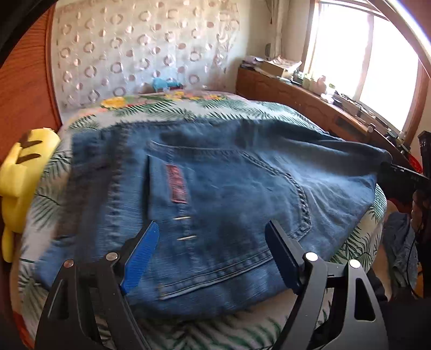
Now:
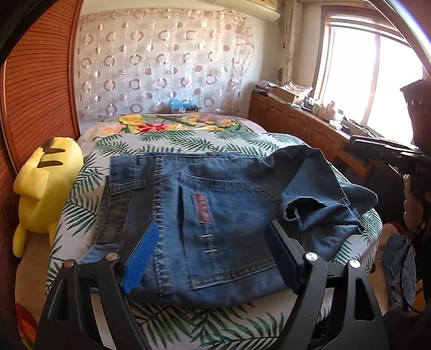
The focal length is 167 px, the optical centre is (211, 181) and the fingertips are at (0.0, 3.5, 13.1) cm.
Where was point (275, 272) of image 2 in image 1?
[276, 268]
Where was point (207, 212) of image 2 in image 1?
[183, 188]
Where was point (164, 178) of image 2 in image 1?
[128, 150]
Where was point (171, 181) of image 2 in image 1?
[137, 153]
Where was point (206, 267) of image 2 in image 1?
[181, 264]
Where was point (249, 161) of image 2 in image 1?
[236, 125]
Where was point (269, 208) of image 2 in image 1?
[263, 179]
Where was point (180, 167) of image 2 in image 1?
[150, 136]
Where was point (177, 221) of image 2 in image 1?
[142, 203]
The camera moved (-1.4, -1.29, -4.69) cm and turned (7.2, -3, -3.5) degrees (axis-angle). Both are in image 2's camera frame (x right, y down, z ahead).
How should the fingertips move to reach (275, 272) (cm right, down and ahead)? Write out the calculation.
Match in image 1: (276, 268)
Lens distortion: too large to triangulate
Depth by eye ~ 13.8 cm
Right of the camera ~ 6.3 cm
Down from the camera ~ 9.0 cm
From the fingertips = (right, down, depth) - fingertips = (6.3, 9.0, 13.8) - (0.0, 3.5, 13.1) = (6.3, 5.5, 0.7) cm
Is that point where the fingertips would close? no
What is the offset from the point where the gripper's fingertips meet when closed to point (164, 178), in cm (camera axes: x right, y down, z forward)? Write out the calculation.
Match in image 1: (128, 150)
Lens distortion: too large to triangulate
Depth by eye ~ 20.5 cm
Right of the camera = (x - centre x) * depth / focal length = (164 - 211) * 20.5 / 167 = -5.8 cm
Down from the camera = (y - centre y) * depth / focal length = (178 - 181) * 20.5 / 167 = -0.4 cm
From the fingertips = (right, down, depth) - fingertips = (-5.8, -0.4, 20.5) - (0.0, 3.5, 13.1) = (-5.8, -3.9, 7.4) cm
Is that point where the fingertips would close? no
